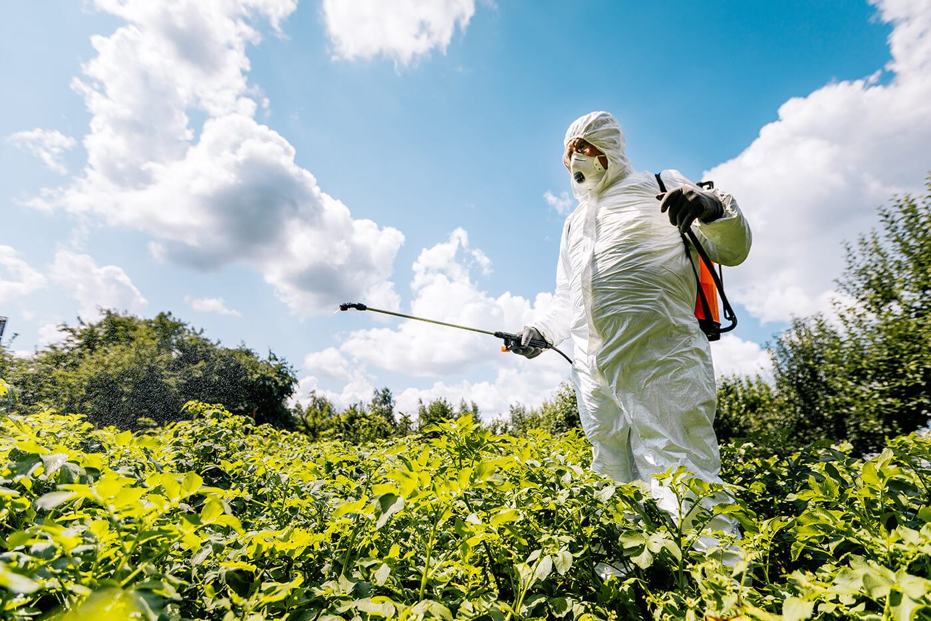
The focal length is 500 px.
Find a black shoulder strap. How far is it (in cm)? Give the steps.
Pixel: (710, 267)
Endpoints: (658, 172), (731, 329)
Apparent size = √((731 − 658)² + (329 − 172)²) = 173 px
True size ≈ 60.3 cm
Distance = focal length × true size ÷ apparent size = 500 × 60.3 ÷ 173 = 174.3 cm
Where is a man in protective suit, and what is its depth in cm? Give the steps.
Pixel: (637, 307)
Endpoints: (609, 115), (662, 506)
Apparent size = √((662 − 609)² + (506 − 115)²) = 395 px
True size ≈ 130.6 cm
Distance = focal length × true size ÷ apparent size = 500 × 130.6 ÷ 395 = 165.3 cm
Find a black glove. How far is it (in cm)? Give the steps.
Pixel: (690, 206)
Endpoints: (660, 204), (723, 208)
Apparent size = √((723 − 660)² + (208 − 204)²) = 63 px
True size ≈ 20.1 cm
Distance = focal length × true size ÷ apparent size = 500 × 20.1 ÷ 63 = 159.5 cm
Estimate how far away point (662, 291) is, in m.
1.623
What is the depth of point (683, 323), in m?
1.609
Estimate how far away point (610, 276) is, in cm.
167.2
